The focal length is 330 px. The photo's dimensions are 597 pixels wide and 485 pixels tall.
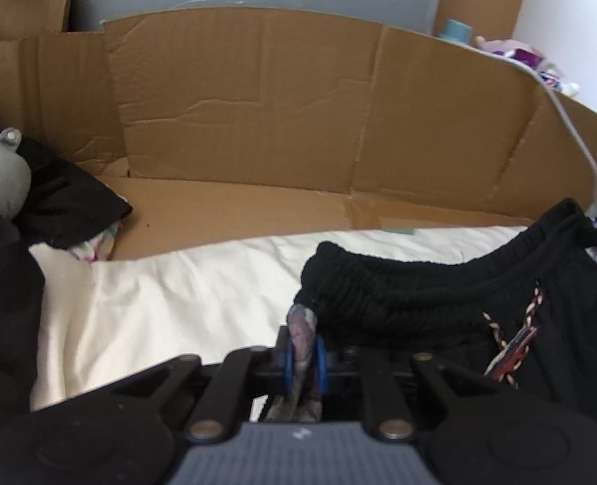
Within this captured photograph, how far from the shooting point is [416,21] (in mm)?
304

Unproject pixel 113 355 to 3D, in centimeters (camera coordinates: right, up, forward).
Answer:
(-14.2, -8.4, 20.8)

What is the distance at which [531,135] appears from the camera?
0.321 m

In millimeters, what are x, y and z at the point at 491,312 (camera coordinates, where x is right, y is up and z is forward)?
(137, -49, 198)

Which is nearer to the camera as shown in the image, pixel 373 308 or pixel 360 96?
pixel 373 308

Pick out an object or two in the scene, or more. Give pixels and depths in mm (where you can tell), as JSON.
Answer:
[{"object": "cream sheet", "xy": [165, 299], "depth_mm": 247}, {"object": "white wall", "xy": [584, 37]}, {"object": "cardboard", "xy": [239, 102], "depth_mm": 334}]

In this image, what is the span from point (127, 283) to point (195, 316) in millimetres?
69

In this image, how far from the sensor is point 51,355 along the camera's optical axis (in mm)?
177

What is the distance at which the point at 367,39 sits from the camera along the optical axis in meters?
0.280

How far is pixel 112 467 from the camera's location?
40 millimetres

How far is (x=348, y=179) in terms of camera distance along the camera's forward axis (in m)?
0.402

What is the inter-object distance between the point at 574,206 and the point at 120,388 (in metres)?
0.360

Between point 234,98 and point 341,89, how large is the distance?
11.8 cm

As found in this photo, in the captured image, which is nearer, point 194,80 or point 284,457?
point 284,457

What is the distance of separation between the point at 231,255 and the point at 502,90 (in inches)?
13.98

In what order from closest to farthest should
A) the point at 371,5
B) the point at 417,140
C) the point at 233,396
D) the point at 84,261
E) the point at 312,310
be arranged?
1. the point at 233,396
2. the point at 312,310
3. the point at 84,261
4. the point at 371,5
5. the point at 417,140

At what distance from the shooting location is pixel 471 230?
371mm

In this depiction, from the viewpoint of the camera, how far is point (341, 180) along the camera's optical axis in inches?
15.87
